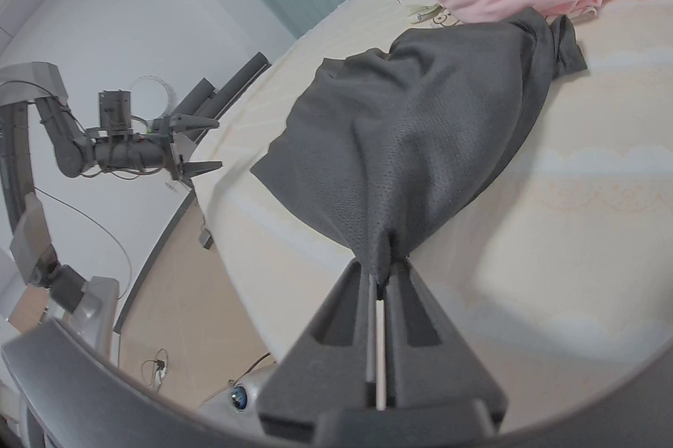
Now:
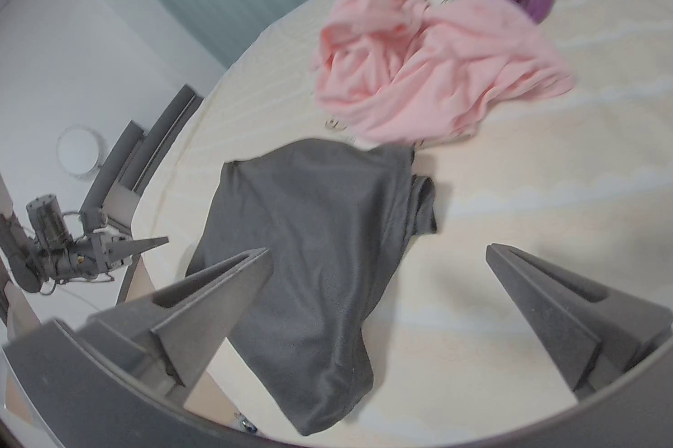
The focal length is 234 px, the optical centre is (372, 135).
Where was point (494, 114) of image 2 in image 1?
[610, 5]
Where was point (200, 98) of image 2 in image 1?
[270, 64]
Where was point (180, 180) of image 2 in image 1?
[248, 115]
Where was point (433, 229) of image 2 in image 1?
[575, 77]
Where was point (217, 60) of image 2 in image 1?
[290, 32]
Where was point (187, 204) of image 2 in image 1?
[253, 129]
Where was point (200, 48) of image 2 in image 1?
[275, 20]
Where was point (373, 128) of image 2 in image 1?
[494, 2]
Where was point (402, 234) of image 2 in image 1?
[542, 76]
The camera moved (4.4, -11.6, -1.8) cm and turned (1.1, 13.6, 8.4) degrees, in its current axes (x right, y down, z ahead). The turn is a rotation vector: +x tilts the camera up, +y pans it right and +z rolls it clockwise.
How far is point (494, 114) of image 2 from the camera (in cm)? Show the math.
Same point in image 1: (610, 5)
Lens distortion: too large to triangulate
Depth by eye ≈ 19.1 cm
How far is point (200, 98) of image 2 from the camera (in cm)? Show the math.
Same point in image 1: (270, 64)
Lens distortion: too large to triangulate
Depth by eye ≈ 215.3 cm
